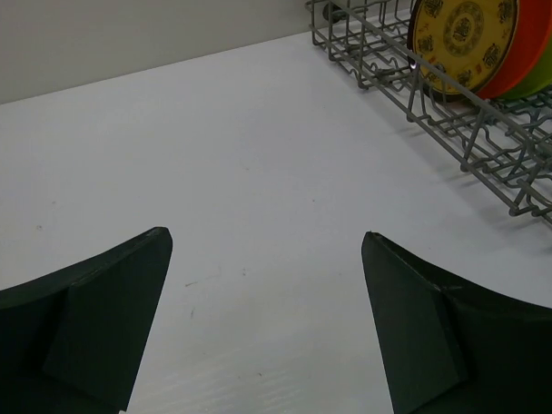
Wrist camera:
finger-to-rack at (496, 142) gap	327 mm.
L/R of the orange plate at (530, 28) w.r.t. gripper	Right.
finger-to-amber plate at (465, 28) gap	377 mm.
